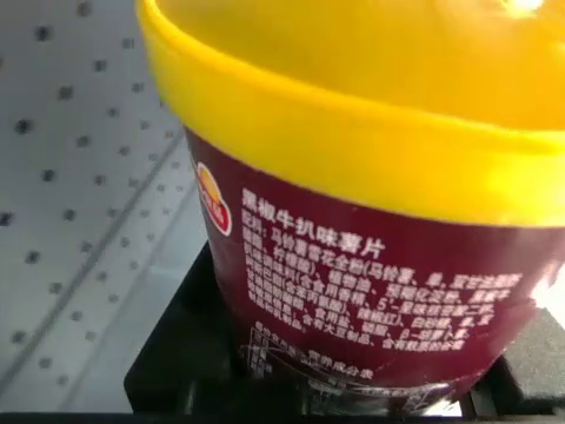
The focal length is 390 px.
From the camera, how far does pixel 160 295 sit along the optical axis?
256 mm

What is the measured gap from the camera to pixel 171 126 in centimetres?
26.1

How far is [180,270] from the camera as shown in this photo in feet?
0.886

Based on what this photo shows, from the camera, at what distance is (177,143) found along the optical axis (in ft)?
0.904

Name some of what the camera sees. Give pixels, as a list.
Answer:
- can (406, 254)
